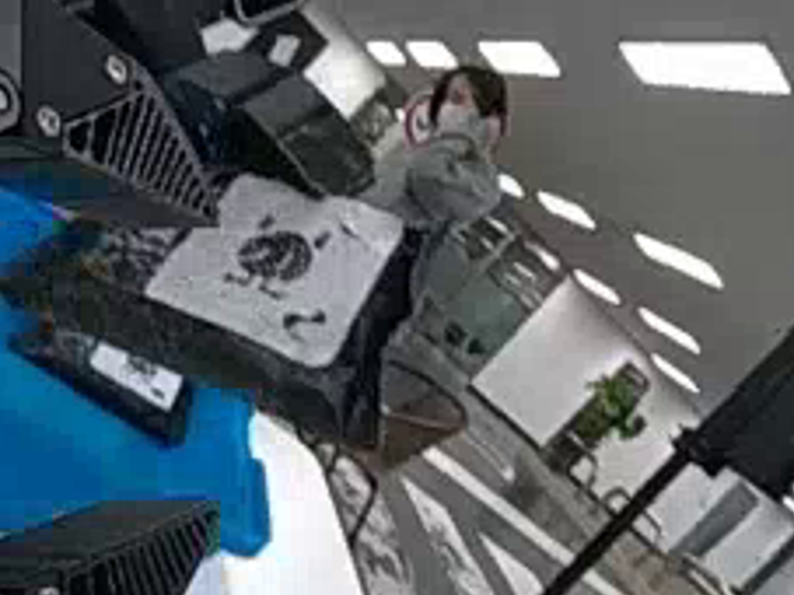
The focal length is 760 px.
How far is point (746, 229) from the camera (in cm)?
494.9
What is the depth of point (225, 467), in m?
0.51
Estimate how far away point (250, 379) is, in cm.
23.3
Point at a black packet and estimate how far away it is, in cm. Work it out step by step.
Position in the image: (127, 386)
Edges: (18, 333), (187, 417)
Span in the image = sqrt((187 - 18)**2 + (417 - 333)**2) = 189 px
Real span ~ 13.3 cm
Distance = focal length * real span / span in the image = 760 * 13.3 / 189 = 53.5 cm
